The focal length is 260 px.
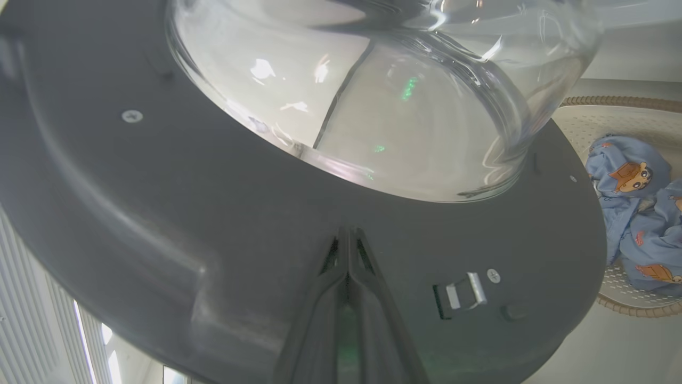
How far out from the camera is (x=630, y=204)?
0.349 meters

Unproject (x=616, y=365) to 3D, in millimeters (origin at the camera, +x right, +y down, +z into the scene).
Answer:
(417, 230, 368)

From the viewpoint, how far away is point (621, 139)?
362 mm

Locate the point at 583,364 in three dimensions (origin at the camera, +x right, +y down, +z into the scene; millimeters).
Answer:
(402, 250, 412)

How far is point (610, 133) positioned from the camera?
36.0cm

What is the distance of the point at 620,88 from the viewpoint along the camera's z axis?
0.418m

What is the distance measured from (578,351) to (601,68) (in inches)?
18.23

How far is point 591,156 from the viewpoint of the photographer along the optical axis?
0.389m

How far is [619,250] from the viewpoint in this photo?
0.352 meters

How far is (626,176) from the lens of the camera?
0.377 meters

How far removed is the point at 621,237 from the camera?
13.84 inches

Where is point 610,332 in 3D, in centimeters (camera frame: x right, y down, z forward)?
(42.1, 18.7, 38.6)

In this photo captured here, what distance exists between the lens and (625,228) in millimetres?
348
